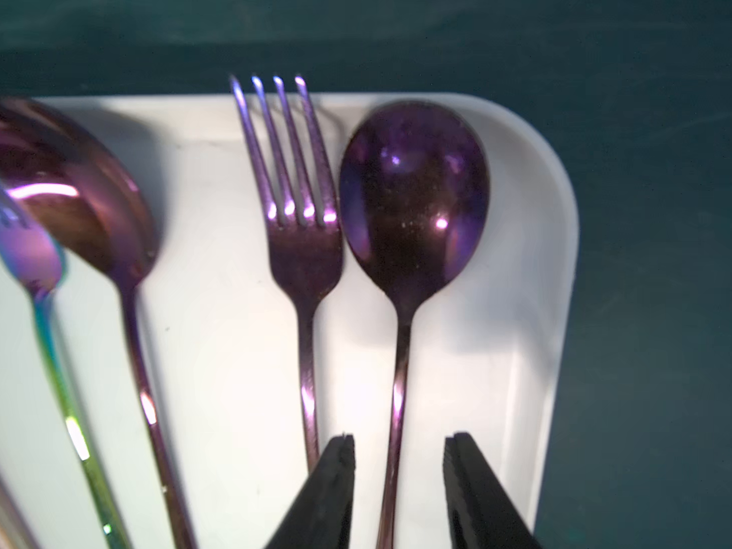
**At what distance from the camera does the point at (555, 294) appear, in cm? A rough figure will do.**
Around 10 centimetres.

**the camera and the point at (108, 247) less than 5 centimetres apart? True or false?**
false

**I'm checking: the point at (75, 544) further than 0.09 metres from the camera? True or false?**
true

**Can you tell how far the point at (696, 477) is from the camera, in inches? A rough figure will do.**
The point at (696, 477) sits about 4 inches away.

